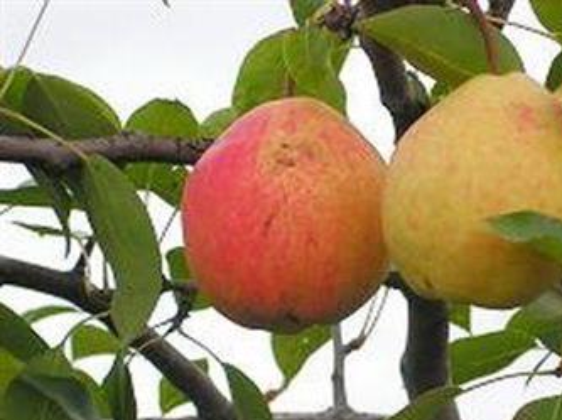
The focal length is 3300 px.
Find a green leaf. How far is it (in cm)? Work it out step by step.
Location: (124, 243)
Edges: (100, 157), (144, 328)
Size in pixels = √((144 - 100)² + (328 - 157)²) = 177 px
True size ≈ 6.1 cm
Distance = focal length · true size / size in pixels = 3300 · 6.1 / 177 = 113.7 cm
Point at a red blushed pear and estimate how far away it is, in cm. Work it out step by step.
Location: (483, 186)
Edges: (427, 296), (542, 88)
Size in pixels = √((542 - 427)² + (296 - 88)²) = 238 px
True size ≈ 7.4 cm
Distance = focal length · true size / size in pixels = 3300 · 7.4 / 238 = 102.6 cm
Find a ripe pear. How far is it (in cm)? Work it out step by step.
Location: (286, 218)
Edges: (274, 329), (299, 98)
Size in pixels = √((299 - 274)² + (329 - 98)²) = 232 px
True size ≈ 7.6 cm
Distance = focal length · true size / size in pixels = 3300 · 7.6 / 232 = 108.1 cm
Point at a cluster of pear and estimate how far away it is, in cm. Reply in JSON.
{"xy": [421, 206], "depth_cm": 102.3}
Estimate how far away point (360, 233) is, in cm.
107.3
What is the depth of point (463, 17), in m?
1.08
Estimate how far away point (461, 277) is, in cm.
102.9
